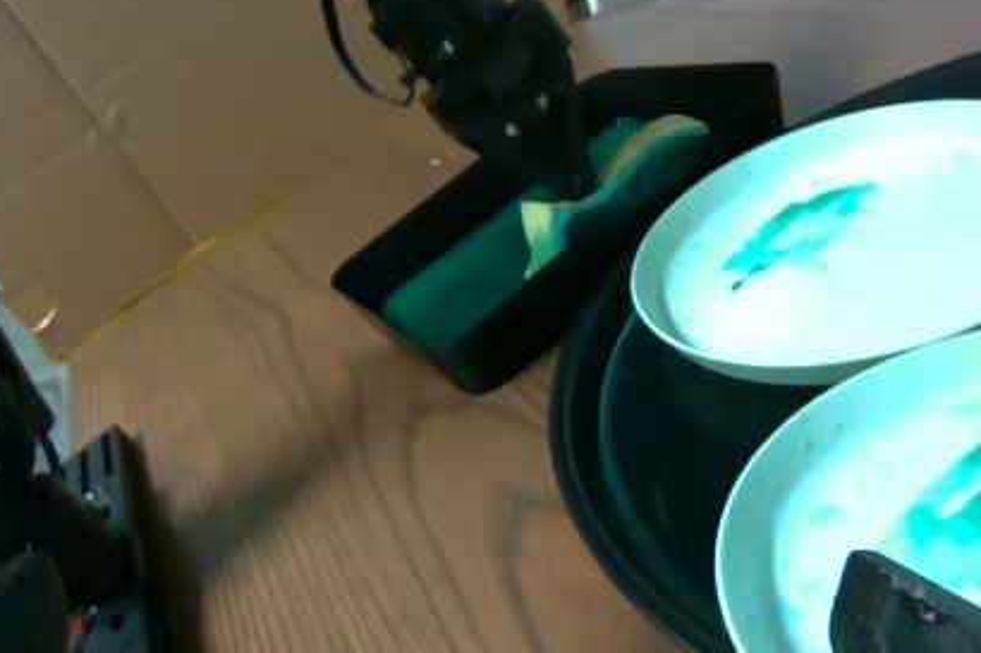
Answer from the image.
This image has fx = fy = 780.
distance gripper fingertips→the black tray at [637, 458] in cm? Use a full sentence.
Distance from the claw tips to the black tray at [637, 458] is estimated at 23.4 centimeters.

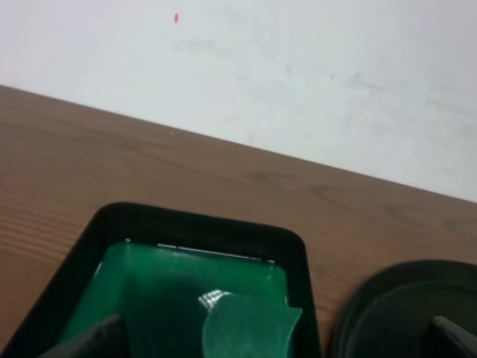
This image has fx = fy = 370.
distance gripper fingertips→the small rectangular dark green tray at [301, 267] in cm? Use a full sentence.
Distance from the claw tips to the small rectangular dark green tray at [301, 267] is estimated at 24.1 centimeters.

